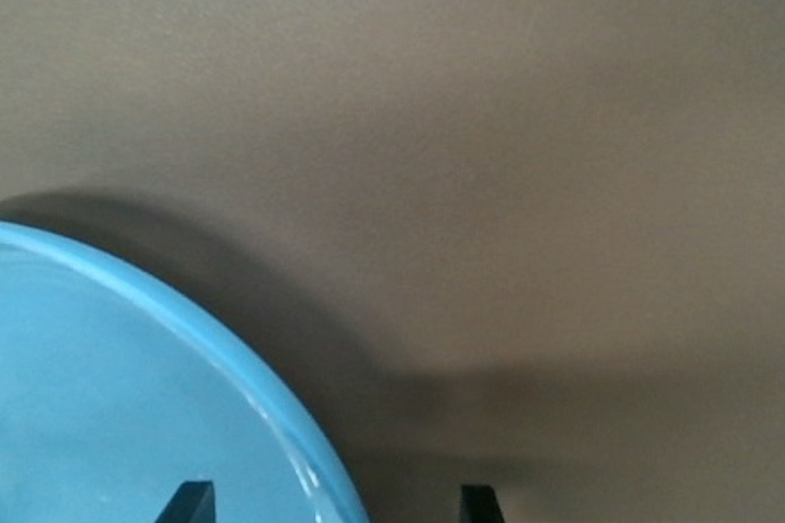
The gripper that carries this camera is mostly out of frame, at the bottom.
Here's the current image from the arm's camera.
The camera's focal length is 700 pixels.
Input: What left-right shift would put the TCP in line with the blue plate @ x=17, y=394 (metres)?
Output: 0.096 metres left
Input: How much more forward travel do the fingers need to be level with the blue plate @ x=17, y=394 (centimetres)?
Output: approximately 3.9 centimetres
